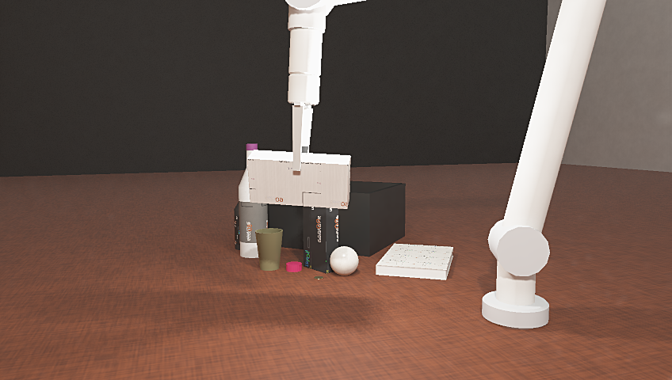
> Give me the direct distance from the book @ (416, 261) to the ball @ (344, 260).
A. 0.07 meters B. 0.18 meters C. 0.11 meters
B. 0.18 meters
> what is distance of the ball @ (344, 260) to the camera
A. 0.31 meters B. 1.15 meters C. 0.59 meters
B. 1.15 meters
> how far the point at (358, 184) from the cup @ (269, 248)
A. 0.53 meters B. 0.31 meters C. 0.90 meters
A. 0.53 meters
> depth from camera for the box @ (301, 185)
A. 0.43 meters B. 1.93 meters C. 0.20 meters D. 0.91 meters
D. 0.91 meters
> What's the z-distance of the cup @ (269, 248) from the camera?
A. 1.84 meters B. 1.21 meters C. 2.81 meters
B. 1.21 meters
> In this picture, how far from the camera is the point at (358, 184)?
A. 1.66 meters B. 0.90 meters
A. 1.66 meters
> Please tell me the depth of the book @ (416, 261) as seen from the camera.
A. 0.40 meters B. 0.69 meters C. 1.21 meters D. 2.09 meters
C. 1.21 meters
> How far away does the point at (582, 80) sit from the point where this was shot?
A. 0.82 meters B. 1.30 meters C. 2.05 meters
A. 0.82 meters
